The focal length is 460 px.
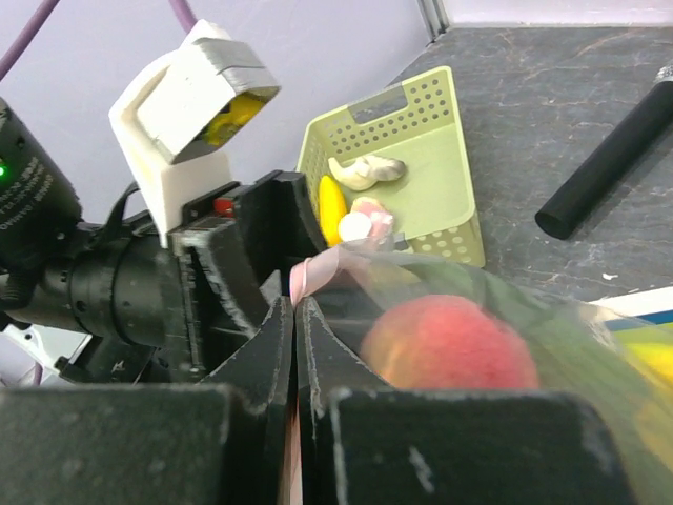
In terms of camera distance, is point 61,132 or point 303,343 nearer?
point 303,343

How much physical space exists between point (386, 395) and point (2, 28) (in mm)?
717

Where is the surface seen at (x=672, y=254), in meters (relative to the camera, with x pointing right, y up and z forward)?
(0.276, -0.001, 0.396)

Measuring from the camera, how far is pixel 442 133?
25.11 inches

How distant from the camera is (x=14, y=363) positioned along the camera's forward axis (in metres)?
0.71

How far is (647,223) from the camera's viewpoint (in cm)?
42.3

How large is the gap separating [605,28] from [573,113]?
0.17m

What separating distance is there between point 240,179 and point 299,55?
0.770 ft

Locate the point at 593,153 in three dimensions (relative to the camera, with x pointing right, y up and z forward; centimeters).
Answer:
(24.9, 9.7, 46.2)

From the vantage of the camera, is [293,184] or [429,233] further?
[429,233]

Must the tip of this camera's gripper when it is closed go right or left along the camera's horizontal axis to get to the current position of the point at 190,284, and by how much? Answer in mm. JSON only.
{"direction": "left", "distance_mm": 37}

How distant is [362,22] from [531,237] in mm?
549

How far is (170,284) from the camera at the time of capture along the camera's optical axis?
16.0 cm

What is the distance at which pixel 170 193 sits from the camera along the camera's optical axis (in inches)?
6.51

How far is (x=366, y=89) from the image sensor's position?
2.880 feet

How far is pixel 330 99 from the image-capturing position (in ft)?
2.76

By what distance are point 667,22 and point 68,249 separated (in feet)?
2.33

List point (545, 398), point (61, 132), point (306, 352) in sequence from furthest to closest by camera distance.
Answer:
point (61, 132)
point (306, 352)
point (545, 398)

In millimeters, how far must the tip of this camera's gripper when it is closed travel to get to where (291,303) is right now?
10

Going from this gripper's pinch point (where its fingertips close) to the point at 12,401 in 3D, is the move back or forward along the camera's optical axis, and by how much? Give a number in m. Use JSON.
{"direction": "back", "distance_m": 0.117}

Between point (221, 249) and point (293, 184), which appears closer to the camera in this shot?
point (221, 249)

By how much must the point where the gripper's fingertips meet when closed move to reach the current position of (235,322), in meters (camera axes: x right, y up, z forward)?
(-0.023, -0.008, 0.010)

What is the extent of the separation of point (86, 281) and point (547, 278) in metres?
0.38

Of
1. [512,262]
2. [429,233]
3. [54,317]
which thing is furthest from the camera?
[512,262]

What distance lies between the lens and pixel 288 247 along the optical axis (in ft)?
0.76

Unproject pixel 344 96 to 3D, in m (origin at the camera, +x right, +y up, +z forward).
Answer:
(0.013, 0.292, 0.856)

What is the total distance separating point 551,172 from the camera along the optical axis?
51.1 centimetres
